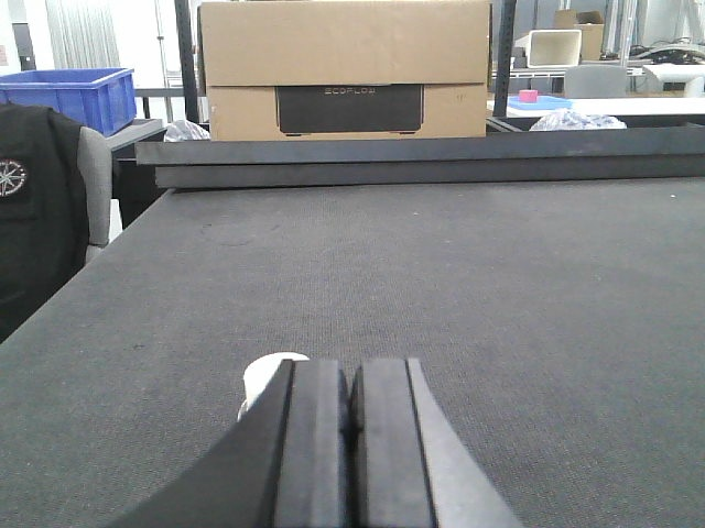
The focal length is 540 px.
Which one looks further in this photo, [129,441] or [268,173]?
[268,173]

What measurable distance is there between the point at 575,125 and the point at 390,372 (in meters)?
1.633

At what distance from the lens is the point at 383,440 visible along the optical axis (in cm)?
8.2

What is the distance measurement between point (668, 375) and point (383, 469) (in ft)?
1.296

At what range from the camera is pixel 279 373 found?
101 millimetres

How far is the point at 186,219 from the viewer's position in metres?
0.773

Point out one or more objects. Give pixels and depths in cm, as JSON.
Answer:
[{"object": "blue plastic crate", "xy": [65, 99], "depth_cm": 130.3}]

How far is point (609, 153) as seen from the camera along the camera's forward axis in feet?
2.989

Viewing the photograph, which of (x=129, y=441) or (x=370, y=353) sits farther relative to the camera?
(x=370, y=353)

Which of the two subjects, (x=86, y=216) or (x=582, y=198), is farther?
(x=86, y=216)

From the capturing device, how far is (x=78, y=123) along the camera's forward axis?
102.6 cm

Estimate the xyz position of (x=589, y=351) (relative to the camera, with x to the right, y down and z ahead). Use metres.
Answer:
(0.195, 0.087, 0.424)

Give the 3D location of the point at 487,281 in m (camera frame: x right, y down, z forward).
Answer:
(0.150, 0.042, 0.551)

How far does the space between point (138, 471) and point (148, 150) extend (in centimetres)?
64.0

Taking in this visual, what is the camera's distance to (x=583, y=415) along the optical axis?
35.3cm

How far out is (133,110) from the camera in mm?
1619

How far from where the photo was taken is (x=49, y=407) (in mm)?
375

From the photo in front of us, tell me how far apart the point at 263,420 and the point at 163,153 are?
838 mm
